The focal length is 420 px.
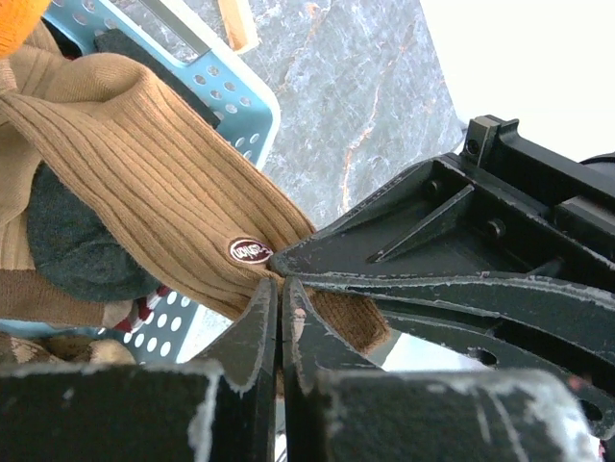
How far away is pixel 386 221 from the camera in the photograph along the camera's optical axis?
16.9 cm

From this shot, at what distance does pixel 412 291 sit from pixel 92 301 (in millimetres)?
183

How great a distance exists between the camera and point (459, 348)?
152mm

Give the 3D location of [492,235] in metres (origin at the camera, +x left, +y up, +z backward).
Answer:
(-0.068, -0.002, -0.156)

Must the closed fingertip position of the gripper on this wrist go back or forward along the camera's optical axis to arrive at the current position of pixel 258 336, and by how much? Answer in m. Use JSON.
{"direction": "back", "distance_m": 0.059}

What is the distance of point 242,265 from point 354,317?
0.045 m

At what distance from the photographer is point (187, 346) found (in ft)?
0.741

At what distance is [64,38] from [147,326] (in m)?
0.188

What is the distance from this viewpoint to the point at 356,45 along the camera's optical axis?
0.500 m

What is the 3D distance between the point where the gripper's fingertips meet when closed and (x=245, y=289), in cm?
1.4

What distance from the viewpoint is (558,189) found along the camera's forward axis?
0.149 m

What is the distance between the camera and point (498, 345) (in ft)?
0.469

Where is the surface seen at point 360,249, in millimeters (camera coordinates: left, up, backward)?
(-20, -7, -157)

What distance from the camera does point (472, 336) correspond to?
14.5 cm

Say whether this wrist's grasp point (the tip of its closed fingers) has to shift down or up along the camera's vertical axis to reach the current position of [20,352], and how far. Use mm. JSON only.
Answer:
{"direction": "down", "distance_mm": 50}

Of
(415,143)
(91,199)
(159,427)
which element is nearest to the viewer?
(159,427)

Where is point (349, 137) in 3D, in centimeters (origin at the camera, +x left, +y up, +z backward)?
(-4.7, 10.7, -48.0)

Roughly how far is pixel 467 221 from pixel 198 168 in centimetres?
11.1

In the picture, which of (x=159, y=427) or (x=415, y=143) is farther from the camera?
(x=415, y=143)

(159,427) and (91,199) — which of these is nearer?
(159,427)

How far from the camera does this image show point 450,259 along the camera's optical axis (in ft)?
0.497

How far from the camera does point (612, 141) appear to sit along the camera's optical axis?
627 mm

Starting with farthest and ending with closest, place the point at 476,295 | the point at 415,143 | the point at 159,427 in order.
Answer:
the point at 415,143 → the point at 476,295 → the point at 159,427

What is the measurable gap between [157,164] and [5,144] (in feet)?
0.308

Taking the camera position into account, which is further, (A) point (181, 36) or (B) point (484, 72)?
(B) point (484, 72)

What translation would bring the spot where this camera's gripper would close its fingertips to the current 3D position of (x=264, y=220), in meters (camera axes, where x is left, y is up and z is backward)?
(0.008, 0.023, -0.023)

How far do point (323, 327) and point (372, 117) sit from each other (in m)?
0.454
